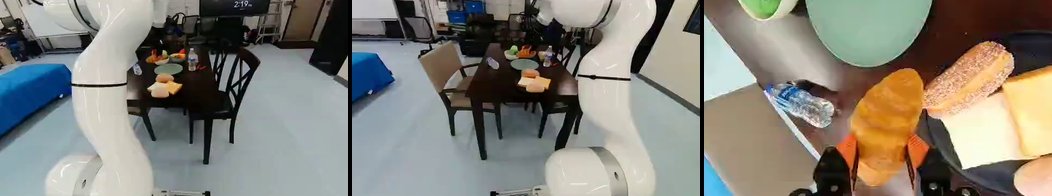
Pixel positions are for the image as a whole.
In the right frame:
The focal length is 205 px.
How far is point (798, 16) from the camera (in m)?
0.440
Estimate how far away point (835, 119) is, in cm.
48.8
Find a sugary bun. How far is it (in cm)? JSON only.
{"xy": [972, 76], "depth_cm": 25.8}
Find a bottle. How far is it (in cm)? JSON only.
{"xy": [801, 105], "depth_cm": 45.5}
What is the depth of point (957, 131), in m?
0.335
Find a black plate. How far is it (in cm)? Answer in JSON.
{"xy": [1035, 42], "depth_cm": 26.4}
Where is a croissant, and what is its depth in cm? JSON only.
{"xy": [887, 119], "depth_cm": 16.6}
